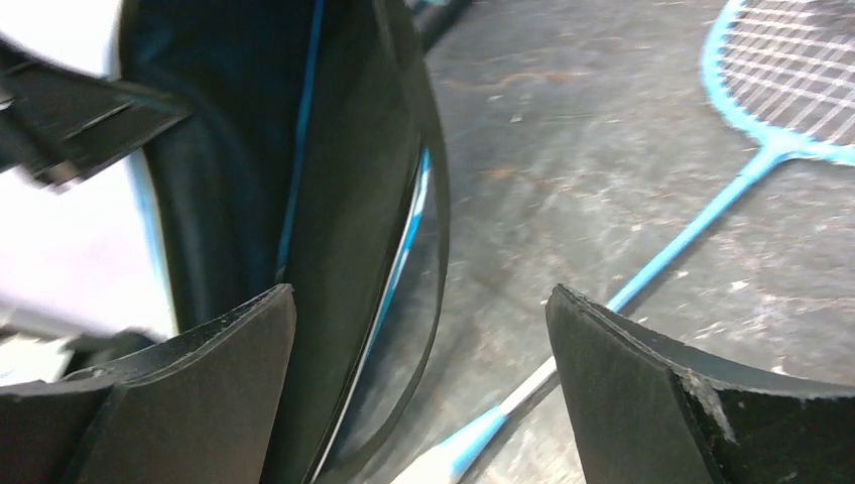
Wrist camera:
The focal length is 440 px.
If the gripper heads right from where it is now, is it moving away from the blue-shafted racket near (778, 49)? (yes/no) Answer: No
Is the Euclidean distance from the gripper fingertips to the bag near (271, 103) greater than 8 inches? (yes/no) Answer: Yes
